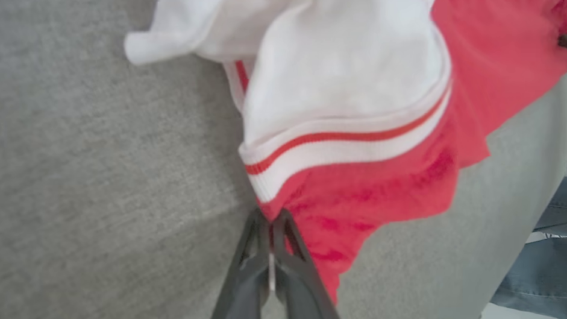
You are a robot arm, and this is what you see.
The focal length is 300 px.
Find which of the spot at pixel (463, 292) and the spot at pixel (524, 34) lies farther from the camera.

the spot at pixel (524, 34)

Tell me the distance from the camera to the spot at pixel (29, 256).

0.09 m

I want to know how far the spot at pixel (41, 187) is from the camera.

0.09 m

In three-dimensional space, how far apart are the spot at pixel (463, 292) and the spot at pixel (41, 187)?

0.25 m

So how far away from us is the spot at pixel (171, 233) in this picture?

0.11 m

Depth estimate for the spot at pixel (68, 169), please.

0.09 m

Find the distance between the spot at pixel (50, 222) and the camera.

0.09 m

